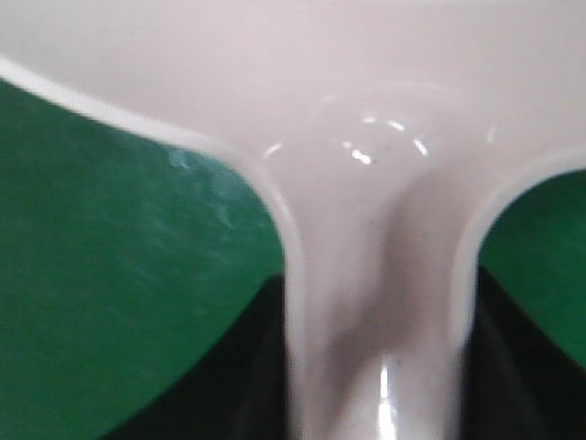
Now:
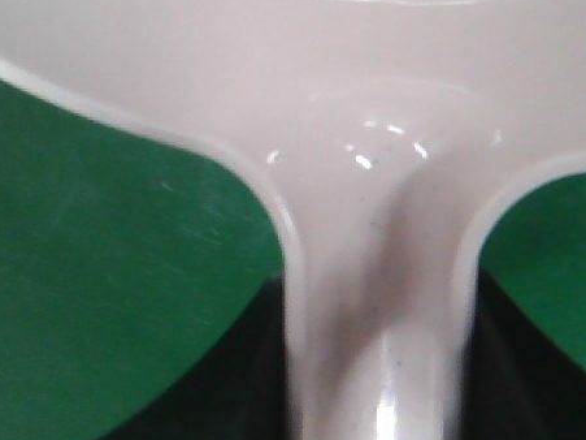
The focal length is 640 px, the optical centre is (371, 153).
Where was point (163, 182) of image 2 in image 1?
[100, 211]
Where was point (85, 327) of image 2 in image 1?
[13, 384]
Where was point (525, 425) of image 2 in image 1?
on the gripper
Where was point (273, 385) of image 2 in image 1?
on the gripper
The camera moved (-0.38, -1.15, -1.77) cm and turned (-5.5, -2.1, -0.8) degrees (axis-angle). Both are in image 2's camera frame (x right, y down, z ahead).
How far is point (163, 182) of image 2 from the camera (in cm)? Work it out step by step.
Match in image 1: (100, 211)
Lens distortion: small
Without the rotation = (100, 211) rotated by (5.5, 2.1, 0.8) degrees = (128, 145)
Disparity in y = 145 - 182 = -37 px
Pixels from centre = 145 - 153 = -8 px
Depth = (focal length × move down - pixels from centre × move ahead) / disparity = (640 × (-1.15) - (-8) × (-1.77)) / (-37) = (-736 - 14.16) / (-37) = -750.16 / (-37) = 20.3 cm
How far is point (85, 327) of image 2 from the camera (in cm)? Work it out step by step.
Match in image 1: (13, 384)
Lens distortion: small
Without the rotation = (13, 384) rotated by (5.5, 2.1, 0.8) degrees = (50, 308)
Disparity in x = 50 - 85 = -35 px
Pixels from centre = 50 - 371 = -321 px
Depth = (focal length × move right - pixels from centre × move ahead) / disparity = (640 × (-0.38) - (-321) × (-1.77)) / (-35) = (-243.2 - 568.17) / (-35) = -811.37 / (-35) = 23.2 cm
